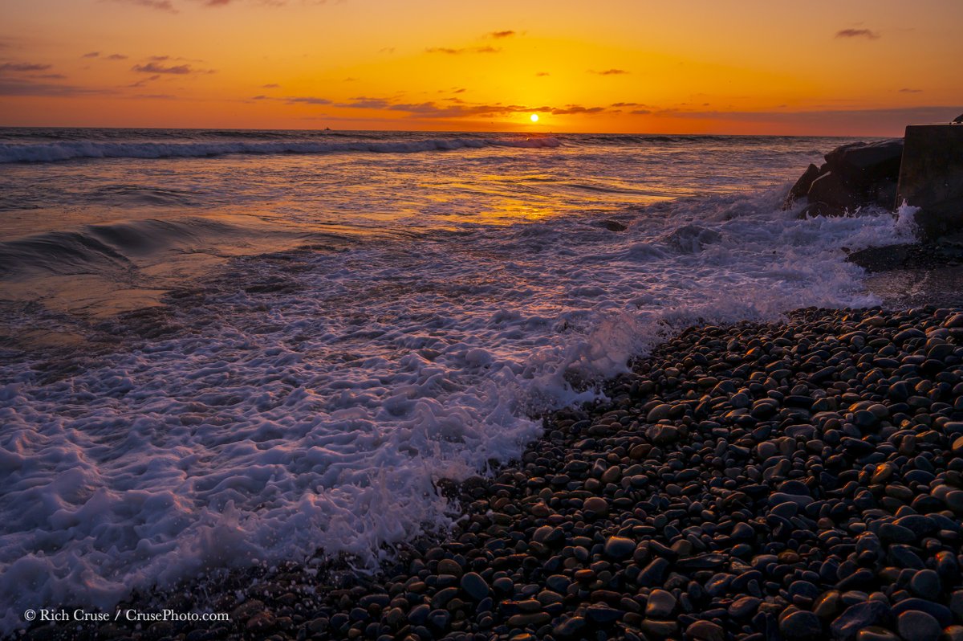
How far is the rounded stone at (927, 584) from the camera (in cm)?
249.6
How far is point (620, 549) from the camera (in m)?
3.167
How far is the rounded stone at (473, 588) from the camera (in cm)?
308.2
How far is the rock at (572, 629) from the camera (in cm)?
273.0
